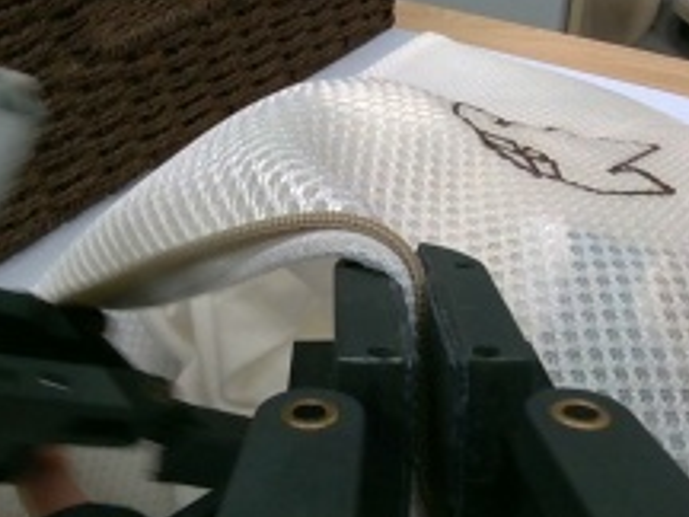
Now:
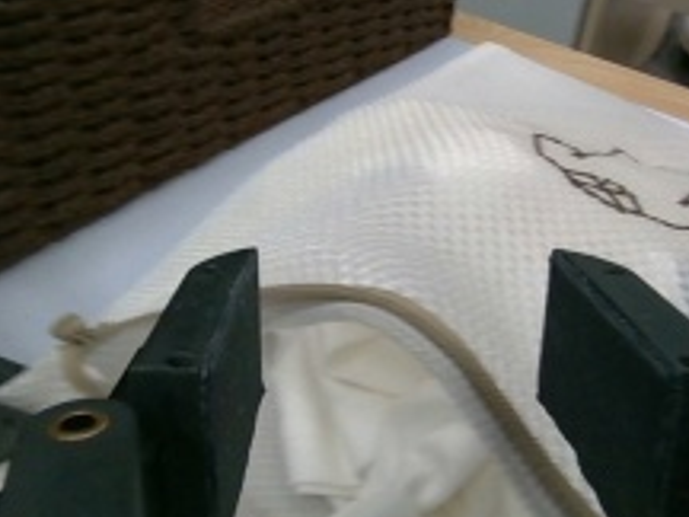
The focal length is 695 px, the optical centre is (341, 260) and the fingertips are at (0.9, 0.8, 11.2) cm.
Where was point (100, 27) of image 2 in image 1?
out of view
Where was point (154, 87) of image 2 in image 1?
[50, 112]
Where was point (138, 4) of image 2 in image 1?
[14, 26]
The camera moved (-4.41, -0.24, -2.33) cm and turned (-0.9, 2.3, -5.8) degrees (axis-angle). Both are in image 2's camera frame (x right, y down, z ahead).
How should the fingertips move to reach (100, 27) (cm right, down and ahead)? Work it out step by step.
Match in image 1: out of view, so can't triangulate
Depth by eye ≈ 27.5 cm
Right of the camera = (x - centre x) * depth / focal length = (100 - 341) * 27.5 / 695 = -9.5 cm
Down from the camera = (y - centre y) * depth / focal length = (27 - 260) * 27.5 / 695 = -9.2 cm
Offset = (right, down, depth) - fingertips = (-9.5, -9.2, 27.5) - (0.9, 0.8, 11.2) = (-10.4, -10.0, 16.3) cm
Between the fingers? no
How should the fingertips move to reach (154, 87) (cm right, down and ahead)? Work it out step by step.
Match in image 1: (50, 112)
Lens distortion: small
Without the rotation = (50, 112) rotated by (0.9, -2.3, 5.8) degrees = (33, 67)
Shift in x = 33 - 154 = -121 px
Pixels from centre = 33 - 341 = -308 px
Depth = (focal length * move right - pixels from centre * move ahead) / shift = (695 * (-4.41) - (-308) * (-2.33)) / (-121) = (-3064.95 - 717.64) / (-121) = -3782.59 / (-121) = 31.3 cm
Right of the camera = (x - centre x) * depth / focal length = (154 - 341) * 31.3 / 695 = -8.4 cm
Down from the camera = (y - centre y) * depth / focal length = (87 - 260) * 31.3 / 695 = -7.8 cm
Offset = (right, down, depth) - fingertips = (-8.4, -7.8, 31.3) - (0.9, 0.8, 11.2) = (-9.3, -8.6, 20.1) cm
Between the fingers? no
